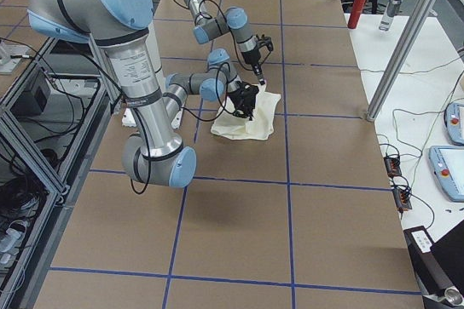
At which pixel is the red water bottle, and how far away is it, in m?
(359, 3), 1.971 m
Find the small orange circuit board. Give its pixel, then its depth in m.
(392, 164), 1.380 m
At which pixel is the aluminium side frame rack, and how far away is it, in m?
(20, 157), 1.776 m
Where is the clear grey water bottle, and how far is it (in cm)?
(391, 11), 200.0 cm
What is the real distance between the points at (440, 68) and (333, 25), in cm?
68.0
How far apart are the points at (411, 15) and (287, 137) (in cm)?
60.5
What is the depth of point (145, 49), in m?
0.68
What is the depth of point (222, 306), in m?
0.97
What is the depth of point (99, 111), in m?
2.65
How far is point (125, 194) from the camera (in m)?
1.21
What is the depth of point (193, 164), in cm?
89.6
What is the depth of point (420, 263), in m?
1.09
